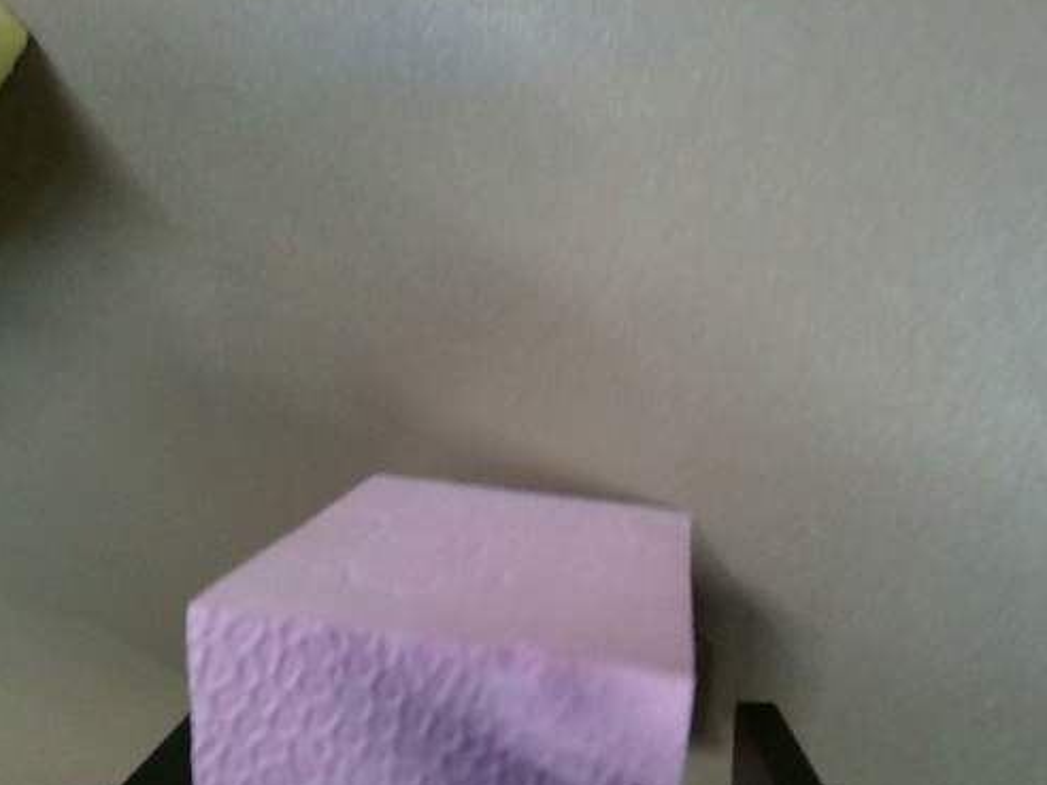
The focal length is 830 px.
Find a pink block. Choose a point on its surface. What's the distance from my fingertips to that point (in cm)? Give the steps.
Where the fingertips would meet: at (493, 744), depth ≈ 16.4 cm
Pink block: at (441, 683), depth ≈ 9.2 cm
Ahead = object depth − fingertip depth = 9.2 − 16.4 = -7.2 cm
Right of the fingertips ≈ -0.1 cm
Down from the fingertips ≈ -3.4 cm
Distance = √(ahead² + right² + down²) = √((-7.2)² + (-0.1)² + (-3.4)²) = 8.0 cm
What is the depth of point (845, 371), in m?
0.14
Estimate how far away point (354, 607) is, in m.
0.10
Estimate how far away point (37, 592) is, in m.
0.17
